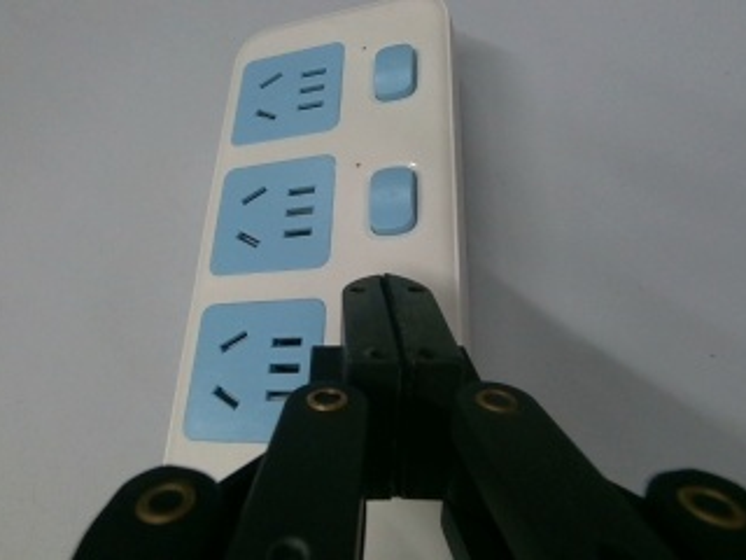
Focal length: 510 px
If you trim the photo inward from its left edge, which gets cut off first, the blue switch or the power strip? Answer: the power strip
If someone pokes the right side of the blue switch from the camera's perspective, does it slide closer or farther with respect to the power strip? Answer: closer
